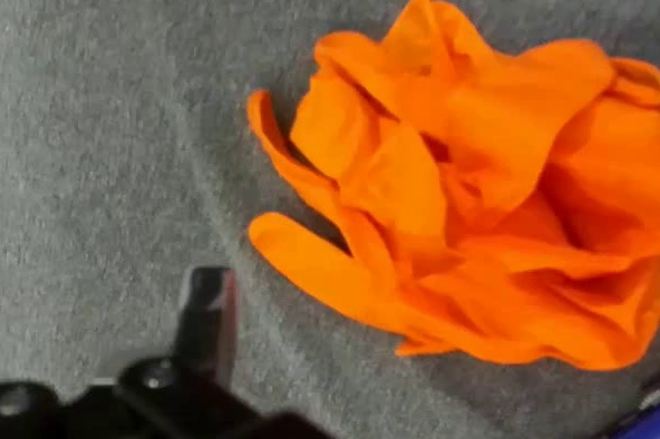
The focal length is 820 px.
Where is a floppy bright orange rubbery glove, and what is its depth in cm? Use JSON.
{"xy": [506, 177], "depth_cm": 23.4}
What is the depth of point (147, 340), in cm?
36.9
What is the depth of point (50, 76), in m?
0.360
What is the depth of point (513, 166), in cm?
23.1
